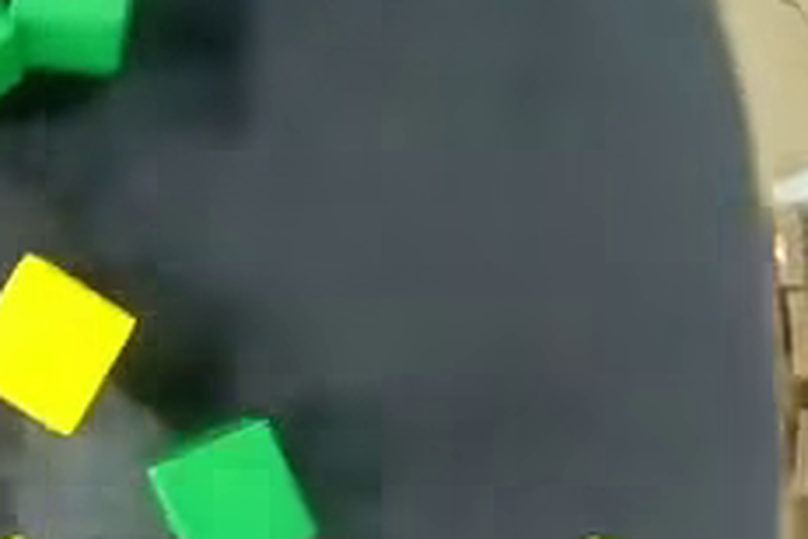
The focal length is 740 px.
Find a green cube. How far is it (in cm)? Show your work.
Location: (229, 495)
Opposite edges: (171, 529), (288, 473)
Span in pixels = sqrt((288 - 171)^2 + (529 - 473)^2) = 130 px
Real span: about 2.8 cm
Depth = focal length * real span / span in pixels = 740 * 2.8 / 130 = 15.9 cm
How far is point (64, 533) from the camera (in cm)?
16.9
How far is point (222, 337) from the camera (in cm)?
18.8
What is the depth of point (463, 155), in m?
0.22
